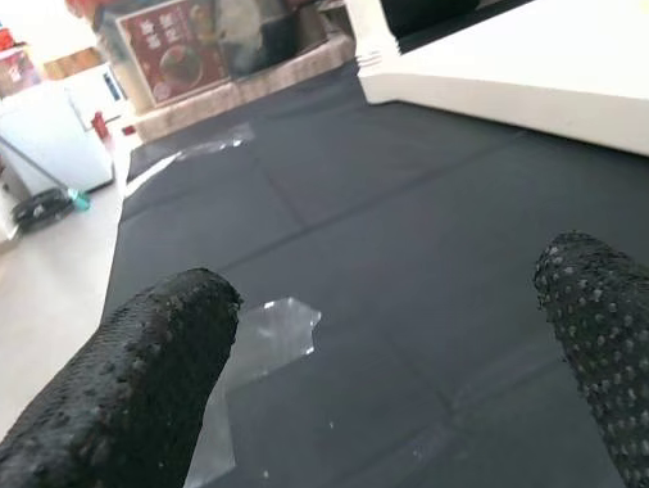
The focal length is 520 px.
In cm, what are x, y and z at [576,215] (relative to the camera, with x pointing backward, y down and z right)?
(-32.6, -1.8, 16.1)

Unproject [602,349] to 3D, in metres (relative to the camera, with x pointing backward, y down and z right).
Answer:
(-0.077, 0.016, 0.042)

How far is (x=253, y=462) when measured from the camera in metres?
0.241

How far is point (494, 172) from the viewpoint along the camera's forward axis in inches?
16.24

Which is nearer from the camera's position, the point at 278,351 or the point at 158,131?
the point at 278,351

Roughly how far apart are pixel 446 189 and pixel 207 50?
71.9 centimetres

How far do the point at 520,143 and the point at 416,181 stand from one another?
3.76 inches

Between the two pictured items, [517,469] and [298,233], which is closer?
[517,469]

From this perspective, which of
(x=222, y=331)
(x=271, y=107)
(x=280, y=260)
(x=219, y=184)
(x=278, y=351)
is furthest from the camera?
(x=271, y=107)

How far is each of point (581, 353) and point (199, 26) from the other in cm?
100.7

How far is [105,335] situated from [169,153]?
75.7 centimetres

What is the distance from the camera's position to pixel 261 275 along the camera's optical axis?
1.313ft

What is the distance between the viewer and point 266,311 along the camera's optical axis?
35.5 cm

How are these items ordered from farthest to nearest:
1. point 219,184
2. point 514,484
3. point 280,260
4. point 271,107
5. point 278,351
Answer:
1. point 271,107
2. point 219,184
3. point 280,260
4. point 278,351
5. point 514,484

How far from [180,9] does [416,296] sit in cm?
83.0

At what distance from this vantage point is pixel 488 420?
8.62 inches

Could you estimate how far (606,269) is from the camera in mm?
82

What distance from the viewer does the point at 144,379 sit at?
0.068 m

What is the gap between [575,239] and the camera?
0.094 metres

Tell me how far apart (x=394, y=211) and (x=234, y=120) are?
0.514m

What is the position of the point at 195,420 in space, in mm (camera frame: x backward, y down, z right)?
(-83, 28, -20)

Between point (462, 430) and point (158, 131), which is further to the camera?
point (158, 131)

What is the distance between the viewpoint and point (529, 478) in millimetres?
189
